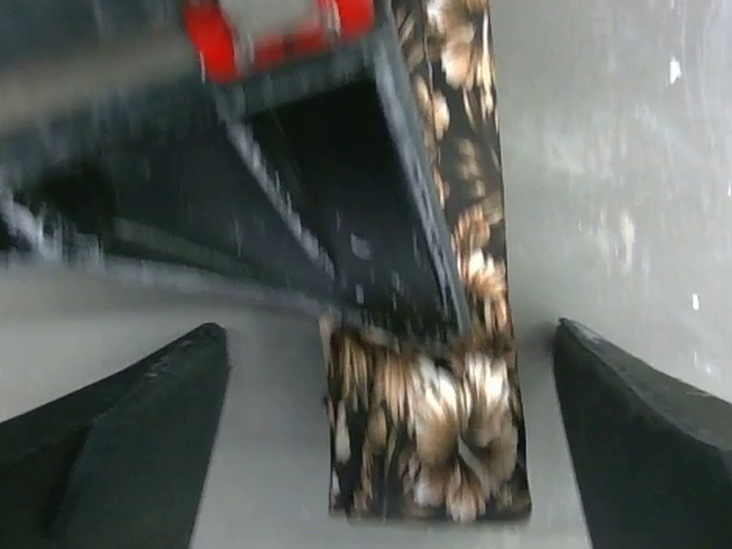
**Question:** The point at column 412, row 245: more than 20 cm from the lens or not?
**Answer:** Nope.

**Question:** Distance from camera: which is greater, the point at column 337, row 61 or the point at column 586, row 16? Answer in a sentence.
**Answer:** It's the point at column 586, row 16.

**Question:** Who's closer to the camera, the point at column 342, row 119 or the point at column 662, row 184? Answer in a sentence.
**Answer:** The point at column 342, row 119 is closer.

